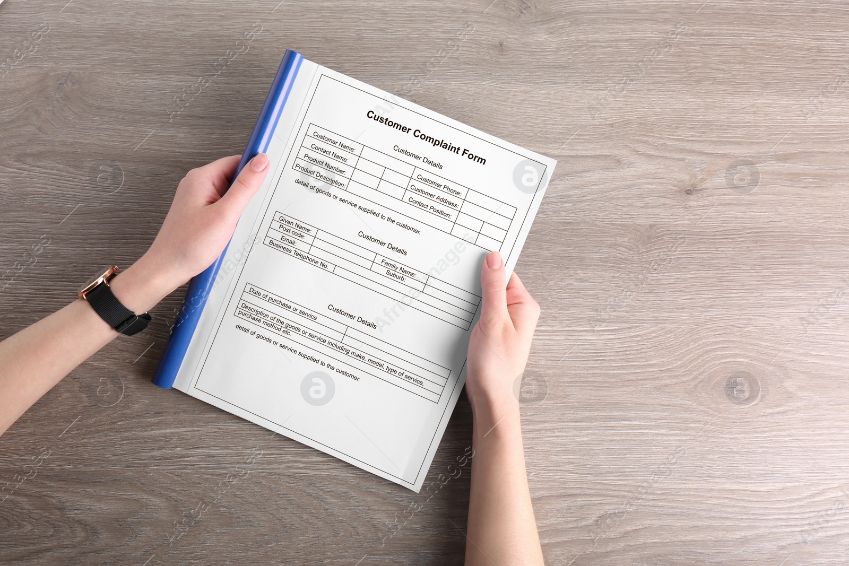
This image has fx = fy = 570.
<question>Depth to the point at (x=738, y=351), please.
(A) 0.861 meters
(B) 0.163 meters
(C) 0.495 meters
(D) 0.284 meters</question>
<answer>C</answer>
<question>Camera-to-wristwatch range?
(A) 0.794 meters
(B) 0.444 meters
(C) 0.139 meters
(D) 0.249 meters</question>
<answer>B</answer>
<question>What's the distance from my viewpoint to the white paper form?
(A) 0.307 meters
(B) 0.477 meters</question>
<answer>B</answer>
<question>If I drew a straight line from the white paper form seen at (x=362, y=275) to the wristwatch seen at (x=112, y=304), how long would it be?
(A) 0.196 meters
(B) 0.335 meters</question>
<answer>A</answer>
